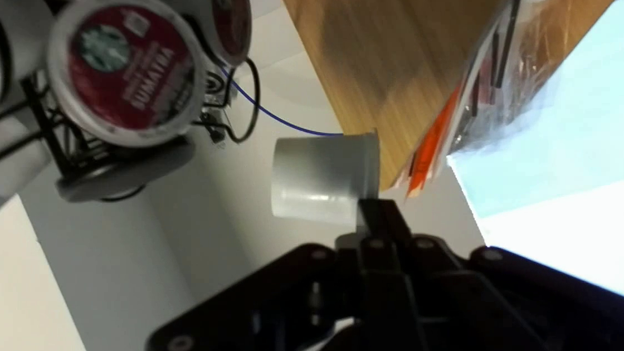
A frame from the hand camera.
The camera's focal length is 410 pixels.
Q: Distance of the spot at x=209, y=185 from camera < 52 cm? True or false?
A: false
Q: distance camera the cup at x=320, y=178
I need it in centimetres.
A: approx. 17.8 cm
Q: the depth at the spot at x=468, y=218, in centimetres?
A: approx. 94.9 cm
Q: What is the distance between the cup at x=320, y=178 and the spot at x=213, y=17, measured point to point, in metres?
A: approx. 0.082 m
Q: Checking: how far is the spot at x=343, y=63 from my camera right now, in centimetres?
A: approx. 29.5 cm
